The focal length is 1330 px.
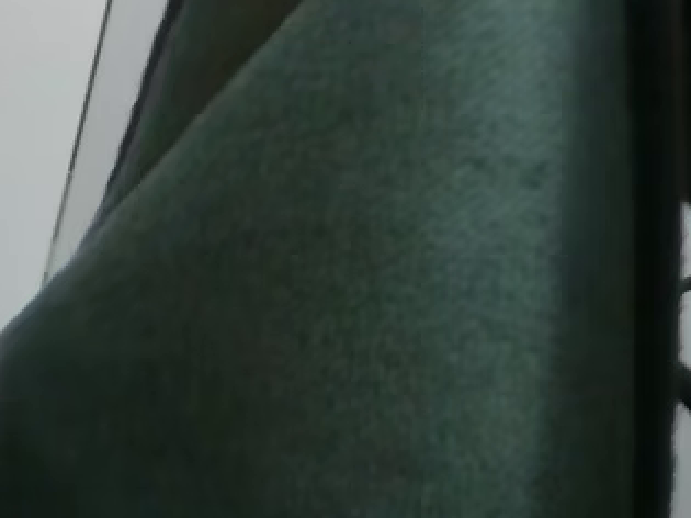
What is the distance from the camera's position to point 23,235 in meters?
0.749

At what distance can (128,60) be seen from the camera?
78.4cm

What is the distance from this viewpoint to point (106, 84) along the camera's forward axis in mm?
782

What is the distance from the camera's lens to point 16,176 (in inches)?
28.65

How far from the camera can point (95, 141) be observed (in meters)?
0.790

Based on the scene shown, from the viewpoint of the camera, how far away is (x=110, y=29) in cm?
77.8

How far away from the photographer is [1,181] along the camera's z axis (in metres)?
0.715
